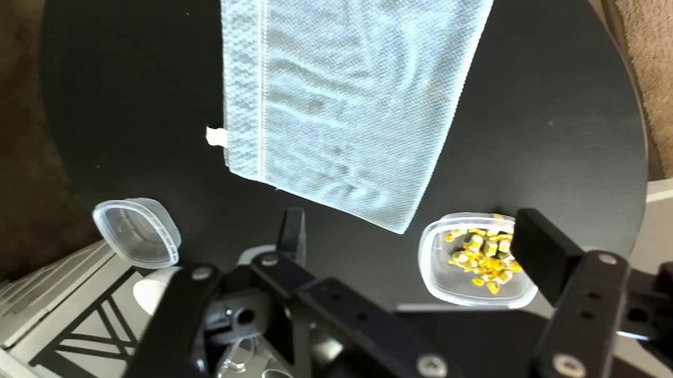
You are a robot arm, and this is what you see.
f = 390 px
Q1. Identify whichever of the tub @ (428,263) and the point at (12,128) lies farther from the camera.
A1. point at (12,128)

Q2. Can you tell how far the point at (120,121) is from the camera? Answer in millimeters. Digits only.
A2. 707

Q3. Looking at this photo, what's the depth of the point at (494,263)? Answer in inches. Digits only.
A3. 24.0

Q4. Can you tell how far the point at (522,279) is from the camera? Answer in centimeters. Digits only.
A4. 61.8

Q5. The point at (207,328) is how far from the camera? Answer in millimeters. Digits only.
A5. 98

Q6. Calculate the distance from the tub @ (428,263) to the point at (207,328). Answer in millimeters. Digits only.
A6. 546

